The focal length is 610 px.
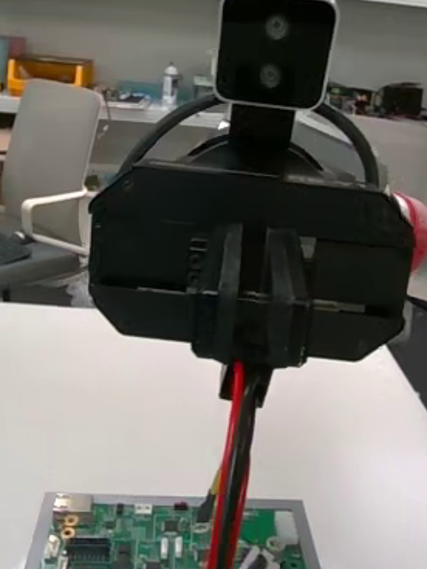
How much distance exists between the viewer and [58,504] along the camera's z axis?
16.86 inches

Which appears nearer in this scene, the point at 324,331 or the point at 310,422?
the point at 324,331

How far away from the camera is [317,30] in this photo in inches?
8.41

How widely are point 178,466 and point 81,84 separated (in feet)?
7.252

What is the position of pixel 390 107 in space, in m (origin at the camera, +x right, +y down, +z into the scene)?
(0.851, -0.854, 2.849)

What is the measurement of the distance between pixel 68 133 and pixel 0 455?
1379 mm

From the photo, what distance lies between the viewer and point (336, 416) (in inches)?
32.74

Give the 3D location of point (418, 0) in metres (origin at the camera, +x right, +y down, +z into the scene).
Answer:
(0.845, -1.173, 2.404)

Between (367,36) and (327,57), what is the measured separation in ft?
9.442

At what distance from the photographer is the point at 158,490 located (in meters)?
0.670

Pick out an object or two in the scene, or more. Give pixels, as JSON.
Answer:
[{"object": "wire harness", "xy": [232, 449]}]

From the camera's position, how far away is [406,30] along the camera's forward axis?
278.8 centimetres

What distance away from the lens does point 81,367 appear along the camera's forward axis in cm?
88.4

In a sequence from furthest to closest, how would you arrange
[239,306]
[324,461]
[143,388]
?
[143,388]
[324,461]
[239,306]

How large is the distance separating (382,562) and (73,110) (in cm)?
166.2

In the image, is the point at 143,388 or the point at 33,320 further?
the point at 33,320

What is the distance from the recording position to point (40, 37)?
2.690m

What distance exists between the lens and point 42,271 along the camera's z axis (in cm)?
189.0
